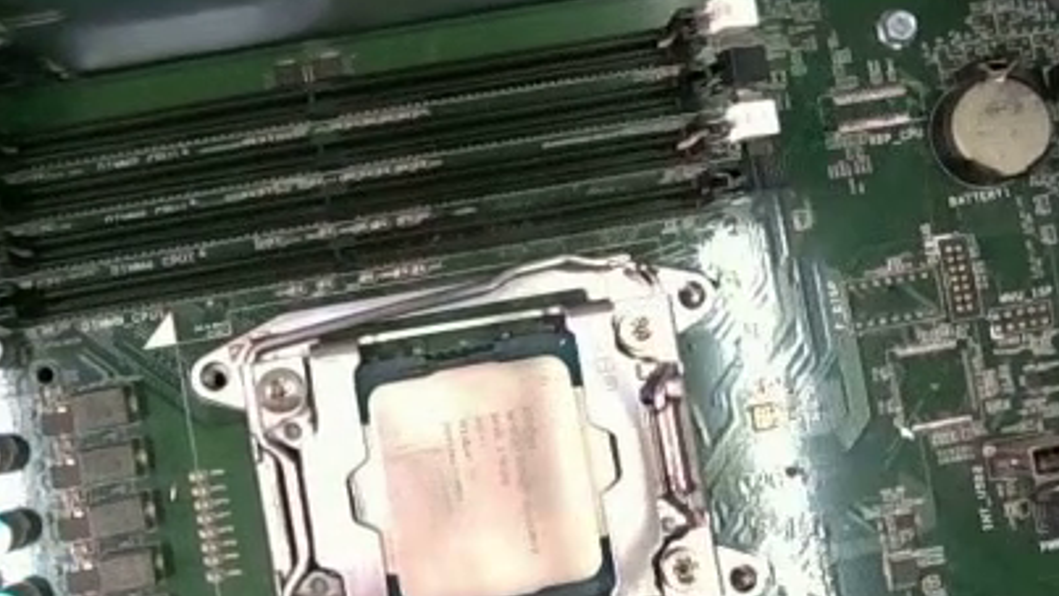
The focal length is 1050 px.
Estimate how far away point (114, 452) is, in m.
0.19
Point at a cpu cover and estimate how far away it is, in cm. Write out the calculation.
Position in the image: (487, 308)
Opposite edges: (265, 520), (693, 436)
Span in the image = √((693 − 265)² + (520 − 436)²) = 436 px
Actual span ≈ 8.2 cm
Distance from the camera = focal length × actual span / span in the image = 1050 × 8.2 / 436 = 19.7 cm
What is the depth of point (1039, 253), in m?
0.21
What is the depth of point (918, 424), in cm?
20.5
